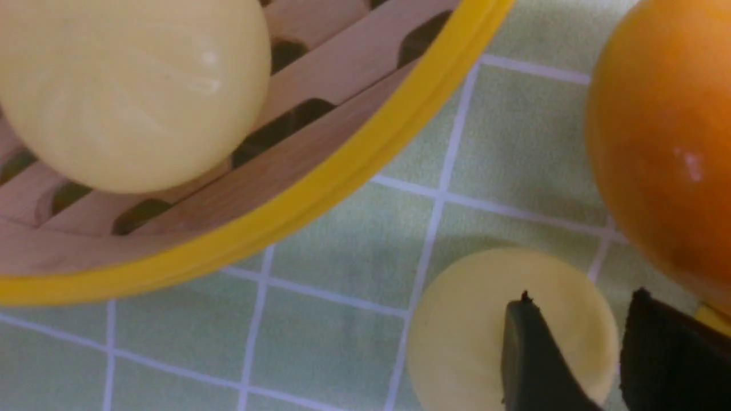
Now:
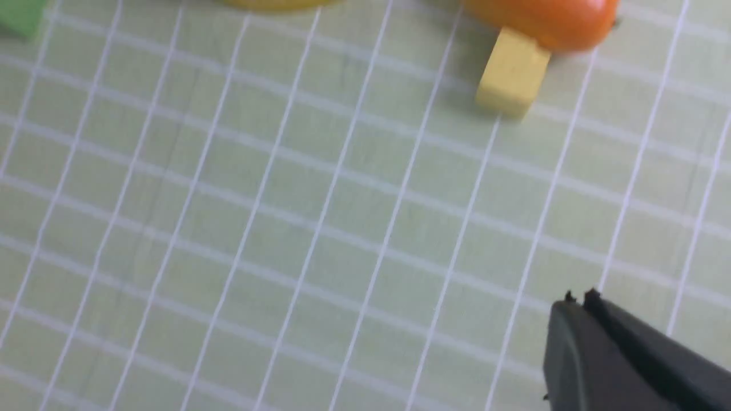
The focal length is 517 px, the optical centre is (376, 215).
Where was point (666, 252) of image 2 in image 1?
out of view
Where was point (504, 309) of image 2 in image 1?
out of view
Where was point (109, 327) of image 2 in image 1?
out of view
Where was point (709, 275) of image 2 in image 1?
out of view
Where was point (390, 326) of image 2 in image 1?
out of view
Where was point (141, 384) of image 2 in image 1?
out of view
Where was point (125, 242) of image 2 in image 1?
out of view
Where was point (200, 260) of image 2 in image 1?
out of view
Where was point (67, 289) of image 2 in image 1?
out of view
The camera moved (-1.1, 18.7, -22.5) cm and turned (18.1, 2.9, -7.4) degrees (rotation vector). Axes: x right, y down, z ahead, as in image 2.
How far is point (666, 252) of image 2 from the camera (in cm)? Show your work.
Match in image 1: out of view, so can't triangulate
Depth by eye ≈ 34.5 cm
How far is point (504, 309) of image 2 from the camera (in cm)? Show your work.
Match in image 1: out of view, so can't triangulate
Depth by eye ≈ 34.9 cm
